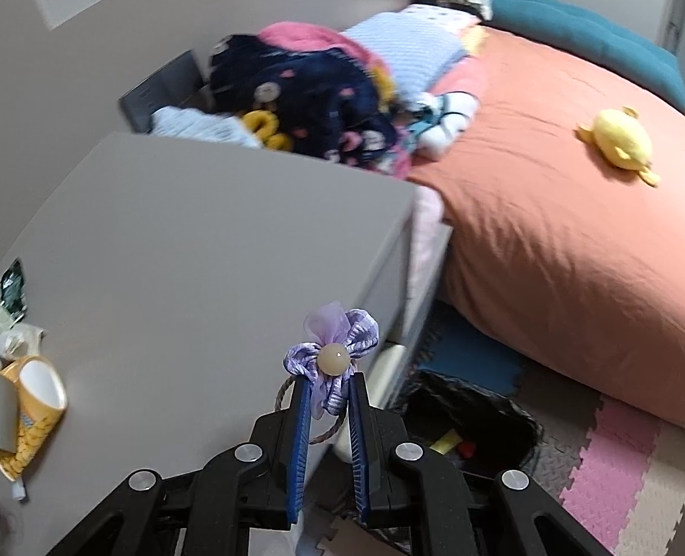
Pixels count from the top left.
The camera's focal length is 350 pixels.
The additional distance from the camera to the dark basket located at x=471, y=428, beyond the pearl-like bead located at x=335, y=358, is 632 millimeters.
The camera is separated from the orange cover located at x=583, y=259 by 569 millimeters.
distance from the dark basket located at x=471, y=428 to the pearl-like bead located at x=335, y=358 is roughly 785 millimeters
